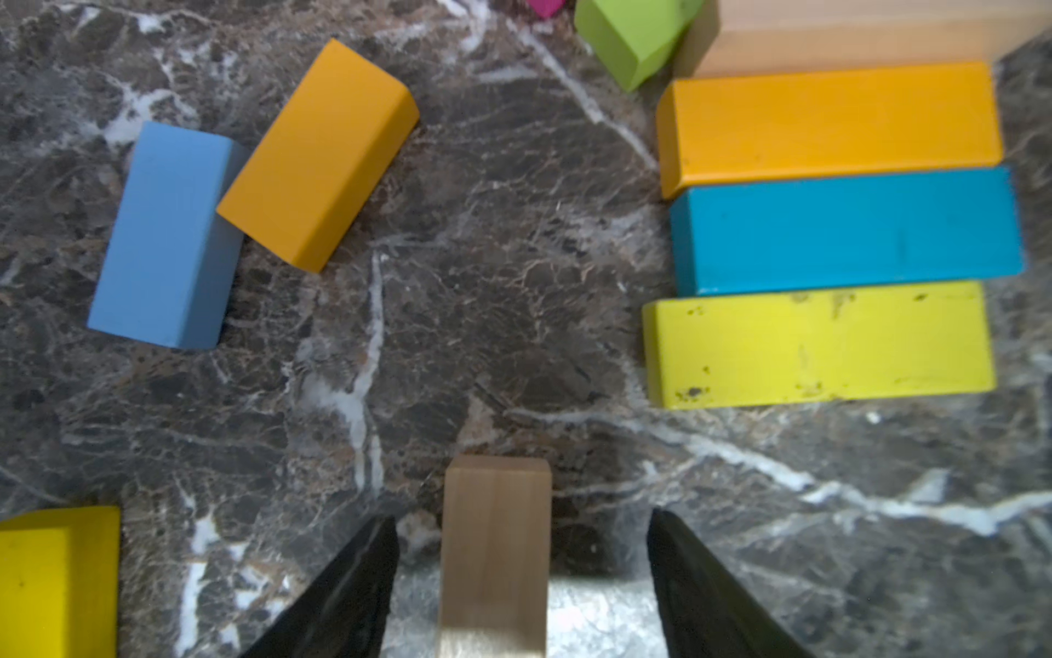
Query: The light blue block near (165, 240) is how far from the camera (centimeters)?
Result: The camera is 10.8 cm from the light blue block near (165, 240).
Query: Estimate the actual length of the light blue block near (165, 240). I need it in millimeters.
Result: close to 60 mm
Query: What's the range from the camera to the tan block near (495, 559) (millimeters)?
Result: About 98 mm.
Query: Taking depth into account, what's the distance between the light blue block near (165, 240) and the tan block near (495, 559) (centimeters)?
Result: Around 12.7 cm.
